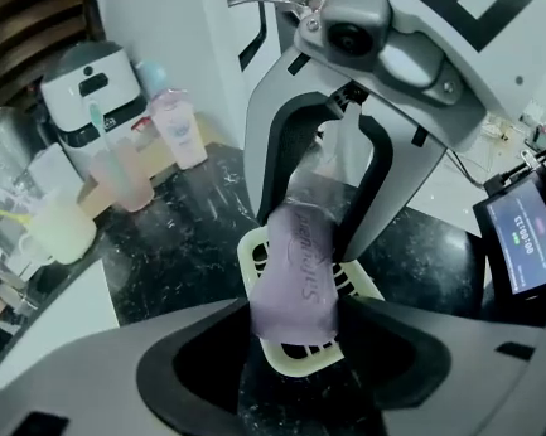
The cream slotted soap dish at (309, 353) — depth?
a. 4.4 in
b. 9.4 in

a

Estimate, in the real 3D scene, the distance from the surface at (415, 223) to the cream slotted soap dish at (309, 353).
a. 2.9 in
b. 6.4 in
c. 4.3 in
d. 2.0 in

b

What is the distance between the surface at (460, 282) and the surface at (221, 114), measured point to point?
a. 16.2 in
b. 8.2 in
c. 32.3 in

c

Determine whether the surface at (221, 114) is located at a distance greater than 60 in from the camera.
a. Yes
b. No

b

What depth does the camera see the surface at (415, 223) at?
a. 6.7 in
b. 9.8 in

a

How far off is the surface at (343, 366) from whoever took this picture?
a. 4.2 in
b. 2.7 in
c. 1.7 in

a

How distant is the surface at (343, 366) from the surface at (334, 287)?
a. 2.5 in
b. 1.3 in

a

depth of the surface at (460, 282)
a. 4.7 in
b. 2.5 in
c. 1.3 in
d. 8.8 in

a

